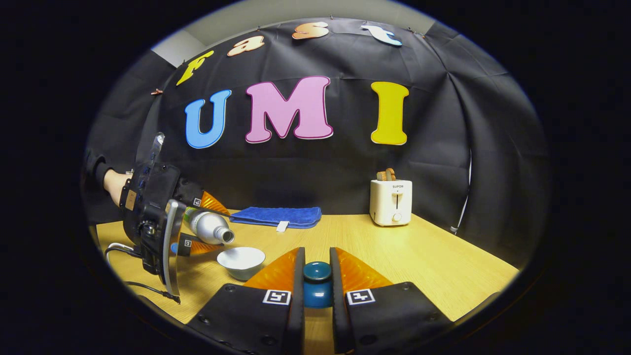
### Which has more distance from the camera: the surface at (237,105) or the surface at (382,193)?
the surface at (237,105)

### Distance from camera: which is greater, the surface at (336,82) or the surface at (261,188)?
the surface at (261,188)

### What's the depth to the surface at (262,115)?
0.609 m

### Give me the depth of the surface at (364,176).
0.649 m

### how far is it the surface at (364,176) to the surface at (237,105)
0.697 m

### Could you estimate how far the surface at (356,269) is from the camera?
0.094 m

